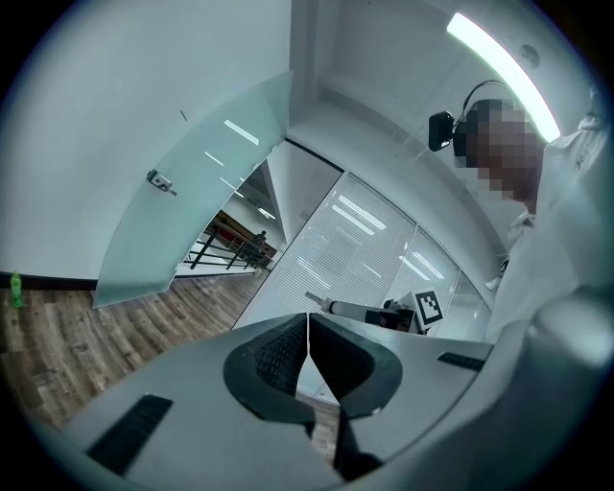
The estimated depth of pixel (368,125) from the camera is 1.74m.
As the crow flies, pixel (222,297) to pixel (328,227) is 2.06m.
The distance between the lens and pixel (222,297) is 2.15m.
